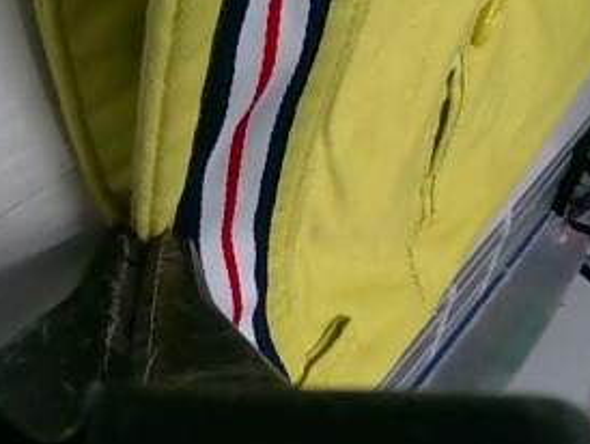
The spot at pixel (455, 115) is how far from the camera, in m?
0.24 meters
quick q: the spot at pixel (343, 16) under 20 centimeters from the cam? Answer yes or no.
Yes
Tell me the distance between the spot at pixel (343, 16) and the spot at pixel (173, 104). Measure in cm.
4 centimeters
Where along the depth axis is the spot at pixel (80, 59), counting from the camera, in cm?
11 centimeters
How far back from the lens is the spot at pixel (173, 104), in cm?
11 centimeters
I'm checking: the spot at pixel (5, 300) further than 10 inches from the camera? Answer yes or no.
No
